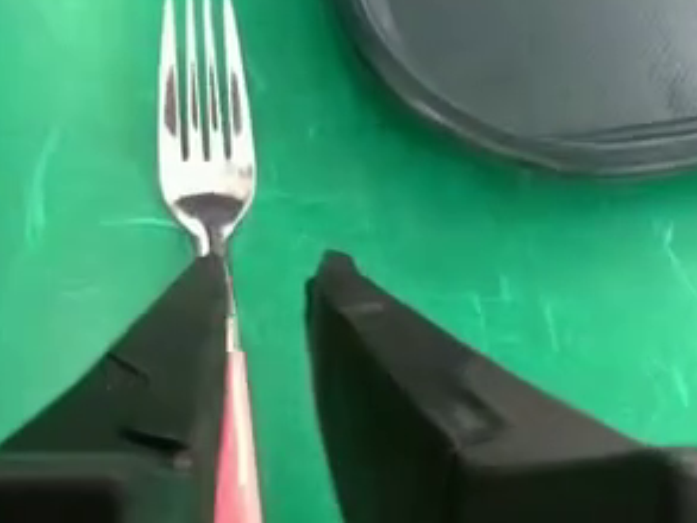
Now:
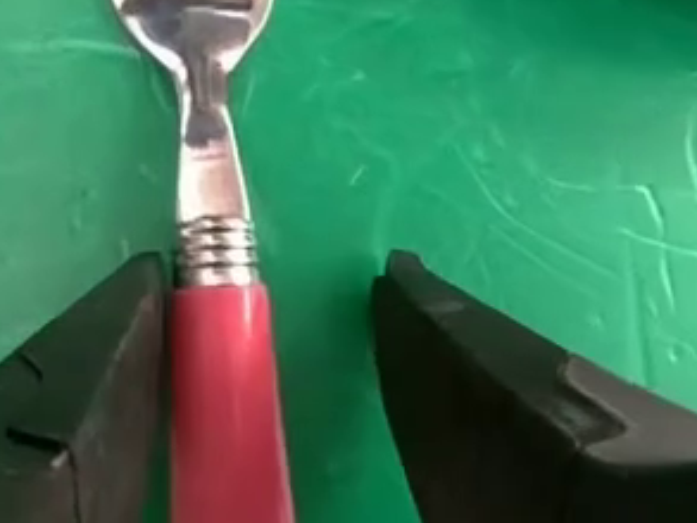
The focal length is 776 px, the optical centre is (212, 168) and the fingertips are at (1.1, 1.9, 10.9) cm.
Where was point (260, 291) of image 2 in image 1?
[244, 358]
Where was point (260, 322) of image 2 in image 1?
[241, 380]
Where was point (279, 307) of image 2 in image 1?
[253, 377]
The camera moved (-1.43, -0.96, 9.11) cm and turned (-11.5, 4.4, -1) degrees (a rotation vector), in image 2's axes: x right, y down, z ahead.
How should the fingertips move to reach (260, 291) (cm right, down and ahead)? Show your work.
Match in image 1: (244, 358)
Lens distortion: small
Without the rotation = (244, 358) rotated by (11.5, -4.4, 1) degrees = (182, 199)
Parallax in y = 199 − 291 = -92 px
Pixels from centre = 199 − 168 = 31 px
Depth = (focal length × move down − pixels from centre × move ahead) / parallax = (776 × (-0.96) − 31 × 9.11) / (-92) = (-744.96 − 282.41) / (-92) = -1027.37 / (-92) = 11.2 cm
Right of the camera = (x − centre x) × depth / focal length = (260 − 212) × 11.2 / 776 = 0.7 cm
Down from the camera = (y − centre y) × depth / focal length = (291 − 168) × 11.2 / 776 = 1.8 cm
Offset = (right, down, depth) − fingertips = (0.7, 1.8, 11.2) − (1.1, 1.9, 10.9) = (-0.4, -0.1, 0.3) cm
Between the fingers? yes
